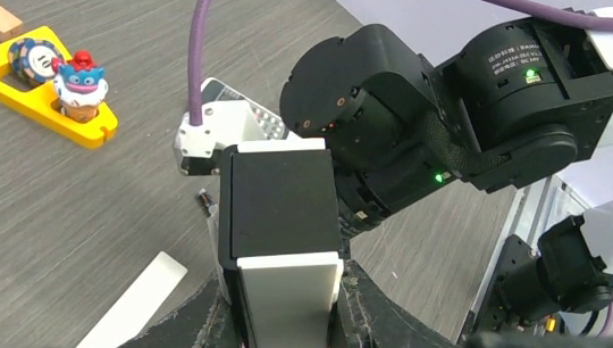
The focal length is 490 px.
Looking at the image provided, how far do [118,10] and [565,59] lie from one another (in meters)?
0.473

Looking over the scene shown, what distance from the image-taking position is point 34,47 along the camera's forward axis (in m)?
0.442

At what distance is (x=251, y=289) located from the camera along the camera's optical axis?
0.095m

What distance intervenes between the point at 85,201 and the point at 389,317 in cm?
38.2

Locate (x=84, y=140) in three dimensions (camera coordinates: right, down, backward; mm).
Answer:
(-198, -30, -436)

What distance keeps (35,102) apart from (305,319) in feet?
1.339

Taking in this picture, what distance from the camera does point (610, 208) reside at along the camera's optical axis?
1.567ft

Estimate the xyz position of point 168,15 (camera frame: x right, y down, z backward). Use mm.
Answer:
(-164, -187, -591)

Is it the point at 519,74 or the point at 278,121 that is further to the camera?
the point at 278,121

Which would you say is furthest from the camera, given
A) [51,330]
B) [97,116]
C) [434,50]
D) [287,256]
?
[434,50]

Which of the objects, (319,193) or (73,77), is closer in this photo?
(319,193)

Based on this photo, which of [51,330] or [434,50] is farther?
[434,50]

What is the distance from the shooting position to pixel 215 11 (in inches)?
25.02

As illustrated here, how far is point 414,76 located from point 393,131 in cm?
3.1

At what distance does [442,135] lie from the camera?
265mm

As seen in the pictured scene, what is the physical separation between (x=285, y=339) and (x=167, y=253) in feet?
1.080

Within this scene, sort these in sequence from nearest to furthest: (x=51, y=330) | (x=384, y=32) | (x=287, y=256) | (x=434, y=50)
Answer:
(x=287, y=256) → (x=384, y=32) → (x=51, y=330) → (x=434, y=50)

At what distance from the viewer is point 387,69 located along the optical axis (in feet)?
0.773

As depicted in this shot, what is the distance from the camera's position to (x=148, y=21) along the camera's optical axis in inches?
22.45

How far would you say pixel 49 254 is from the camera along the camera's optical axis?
1.235 ft

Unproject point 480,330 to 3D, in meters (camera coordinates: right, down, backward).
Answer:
(0.192, 0.172, -0.531)

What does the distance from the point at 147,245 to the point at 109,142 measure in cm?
10.9

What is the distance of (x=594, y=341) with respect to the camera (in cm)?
3.5
